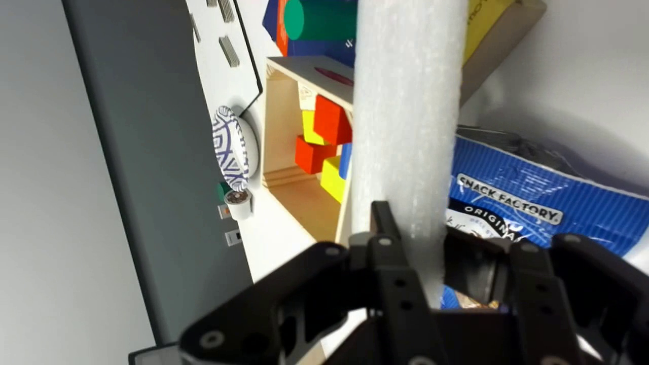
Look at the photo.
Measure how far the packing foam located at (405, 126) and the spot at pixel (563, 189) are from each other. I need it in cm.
The straight-line distance between the packing foam located at (405, 126) and the spot at pixel (563, 189) is 13.7 cm.
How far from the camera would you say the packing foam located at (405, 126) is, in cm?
The packing foam located at (405, 126) is at a depth of 13.9 cm.
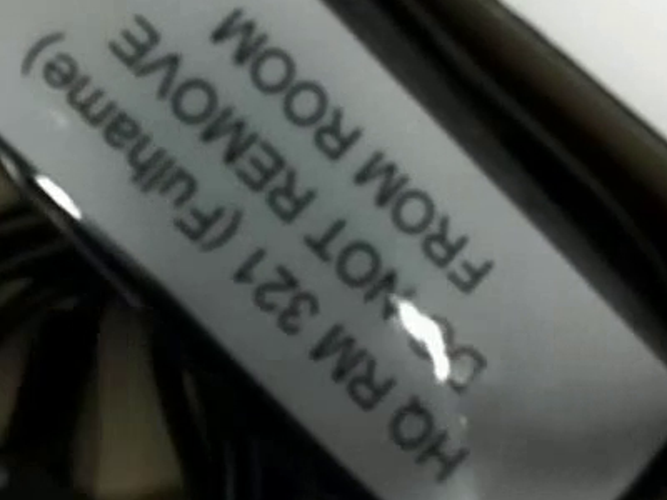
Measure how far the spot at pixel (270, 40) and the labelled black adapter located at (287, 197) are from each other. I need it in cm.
The straight-line distance between the spot at pixel (270, 40) and the labelled black adapter located at (287, 197) is 1.9 cm.
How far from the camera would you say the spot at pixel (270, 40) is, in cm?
The spot at pixel (270, 40) is at a depth of 14.5 cm.
